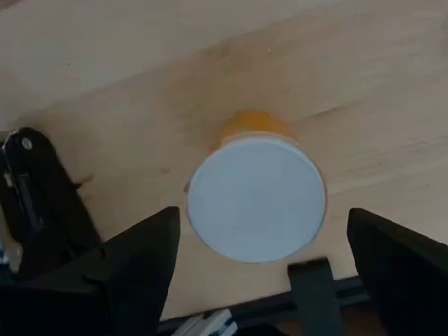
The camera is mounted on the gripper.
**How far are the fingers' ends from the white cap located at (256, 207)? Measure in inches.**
about 0.7 inches

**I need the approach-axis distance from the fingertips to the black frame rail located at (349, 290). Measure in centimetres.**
about 6.0 centimetres

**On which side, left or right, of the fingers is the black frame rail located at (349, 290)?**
right

